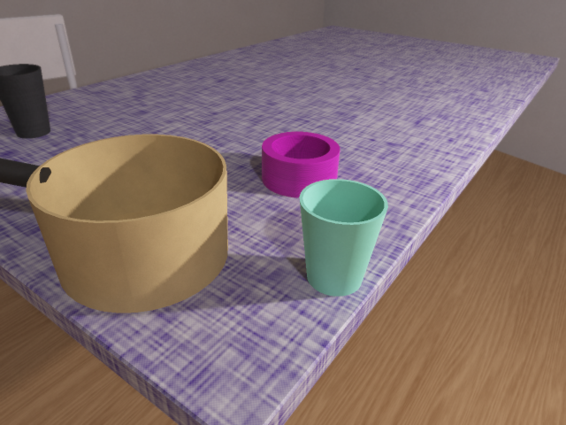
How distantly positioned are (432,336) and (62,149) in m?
1.248

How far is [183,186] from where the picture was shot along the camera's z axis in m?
0.485

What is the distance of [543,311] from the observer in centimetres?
154.4

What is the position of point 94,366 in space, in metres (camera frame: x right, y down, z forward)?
(-0.569, 0.462, 1.300)

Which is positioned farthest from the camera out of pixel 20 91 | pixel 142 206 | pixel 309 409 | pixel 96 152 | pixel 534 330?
pixel 534 330

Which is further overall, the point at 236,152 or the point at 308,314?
the point at 236,152

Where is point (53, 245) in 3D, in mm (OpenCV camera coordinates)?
(-186, 27, 350)

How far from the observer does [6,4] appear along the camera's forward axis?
7.127 ft

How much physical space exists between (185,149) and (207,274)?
0.143 metres

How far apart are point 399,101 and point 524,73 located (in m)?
0.449

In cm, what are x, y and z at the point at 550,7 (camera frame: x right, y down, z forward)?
(140.4, -107.4, 226.4)

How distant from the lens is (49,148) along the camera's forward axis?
0.648 meters

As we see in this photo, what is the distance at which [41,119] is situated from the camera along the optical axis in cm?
67.2

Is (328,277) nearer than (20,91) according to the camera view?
Yes

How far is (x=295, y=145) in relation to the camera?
600mm

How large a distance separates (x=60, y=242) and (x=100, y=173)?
135 millimetres

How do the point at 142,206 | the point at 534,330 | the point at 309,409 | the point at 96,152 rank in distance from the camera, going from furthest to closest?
the point at 534,330
the point at 309,409
the point at 142,206
the point at 96,152

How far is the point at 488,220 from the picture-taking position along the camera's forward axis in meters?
2.037

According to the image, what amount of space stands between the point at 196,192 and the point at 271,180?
0.107m

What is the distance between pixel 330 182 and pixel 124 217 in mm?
243

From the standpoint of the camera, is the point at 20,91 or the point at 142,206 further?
the point at 20,91

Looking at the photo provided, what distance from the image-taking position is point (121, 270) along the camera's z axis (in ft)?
1.132

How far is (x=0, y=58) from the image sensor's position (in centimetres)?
147.9
